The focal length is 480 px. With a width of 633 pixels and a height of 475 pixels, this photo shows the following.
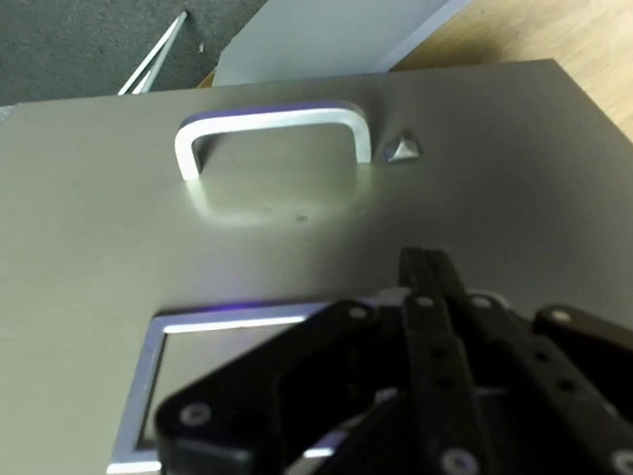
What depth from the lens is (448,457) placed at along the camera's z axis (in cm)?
6.8

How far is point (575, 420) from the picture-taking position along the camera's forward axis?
7.6cm

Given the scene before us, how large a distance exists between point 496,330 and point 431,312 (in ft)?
0.06

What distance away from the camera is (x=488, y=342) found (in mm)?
107

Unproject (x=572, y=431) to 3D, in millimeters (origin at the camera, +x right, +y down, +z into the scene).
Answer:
(40, 30, 74)

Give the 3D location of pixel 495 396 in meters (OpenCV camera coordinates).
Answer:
(0.035, 0.031, 0.095)

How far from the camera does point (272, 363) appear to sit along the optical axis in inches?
3.95

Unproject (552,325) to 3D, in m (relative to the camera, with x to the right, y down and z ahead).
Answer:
(0.057, 0.021, 0.115)

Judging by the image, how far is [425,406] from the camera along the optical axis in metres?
0.08

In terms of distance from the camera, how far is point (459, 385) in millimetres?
87

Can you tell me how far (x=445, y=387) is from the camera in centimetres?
8.6

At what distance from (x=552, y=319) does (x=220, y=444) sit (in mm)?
83

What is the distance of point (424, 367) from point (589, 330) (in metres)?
0.05

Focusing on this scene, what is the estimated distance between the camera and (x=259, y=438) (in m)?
0.09

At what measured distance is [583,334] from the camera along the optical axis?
0.364 ft
